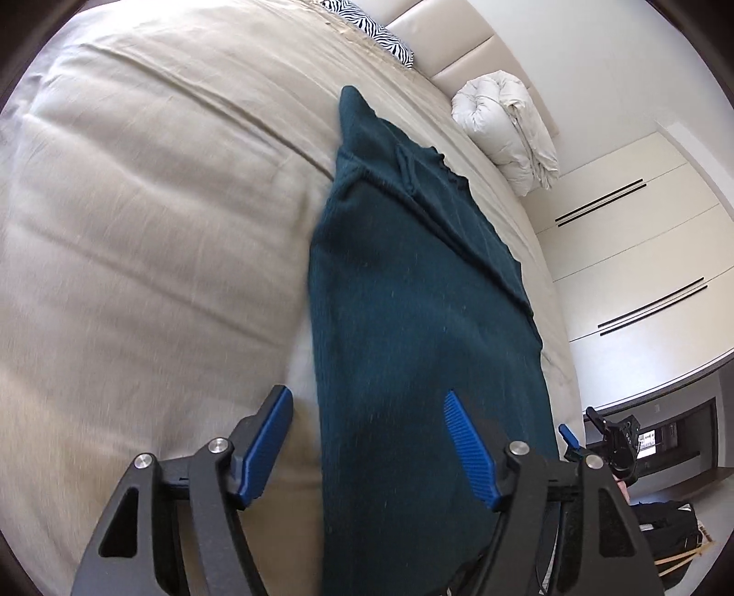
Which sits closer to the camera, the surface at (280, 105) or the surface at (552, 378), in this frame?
the surface at (280, 105)
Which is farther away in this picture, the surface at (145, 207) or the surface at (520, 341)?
the surface at (520, 341)
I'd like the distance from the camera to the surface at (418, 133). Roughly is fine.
44 cm
